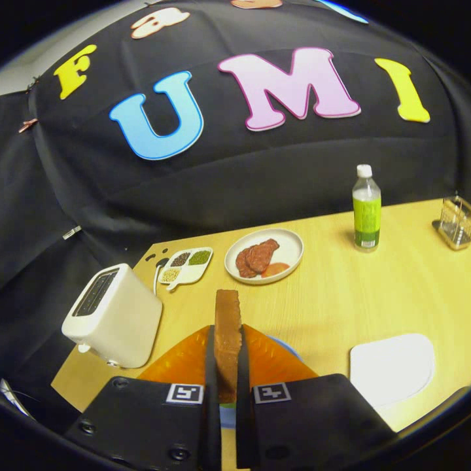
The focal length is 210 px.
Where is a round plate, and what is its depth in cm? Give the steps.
Position in the image: (289, 252)
Endpoints: (226, 269), (303, 244)
Apparent size = √((303 - 226)² + (269 - 244)²) = 81 px
Actual size ≈ 20.5 cm
Depth = focal length · actual size / apparent size = 210 · 20.5 / 81 = 53.1 cm
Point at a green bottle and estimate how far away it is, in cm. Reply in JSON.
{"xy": [364, 191], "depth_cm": 34.0}
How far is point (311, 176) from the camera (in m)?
0.570
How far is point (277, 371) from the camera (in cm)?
8.3
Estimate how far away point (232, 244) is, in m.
0.655
